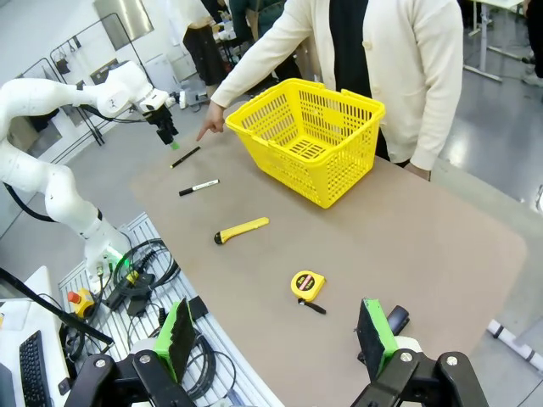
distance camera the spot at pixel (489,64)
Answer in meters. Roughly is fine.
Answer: The depth is 2.61 meters.
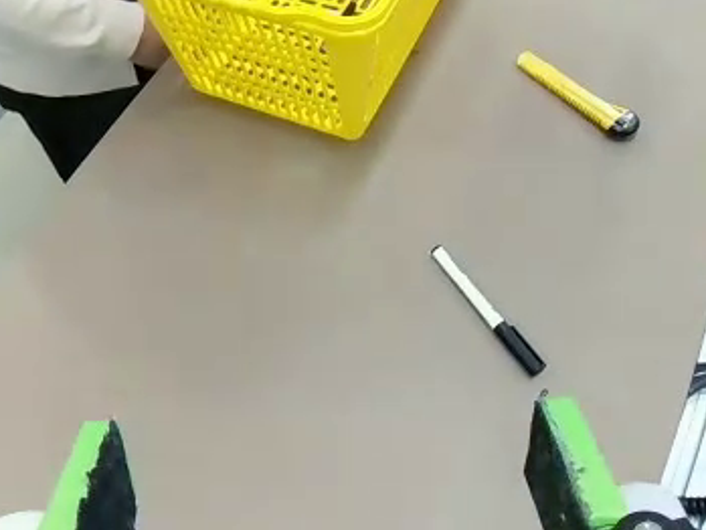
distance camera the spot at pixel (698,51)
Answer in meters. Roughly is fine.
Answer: The depth is 0.73 meters.
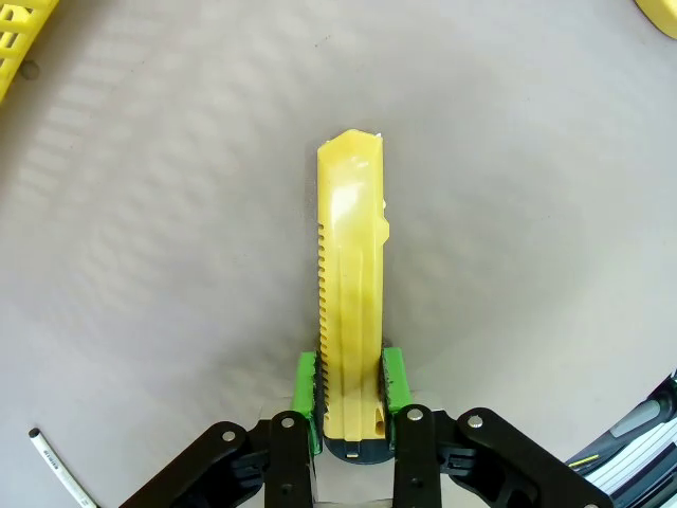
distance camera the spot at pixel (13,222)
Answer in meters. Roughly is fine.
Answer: The depth is 0.15 meters.
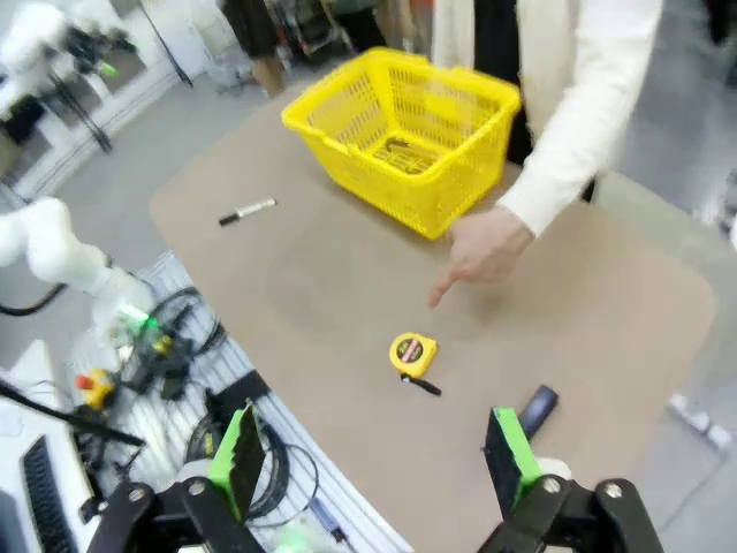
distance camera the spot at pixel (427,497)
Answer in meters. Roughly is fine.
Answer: The depth is 0.49 meters.
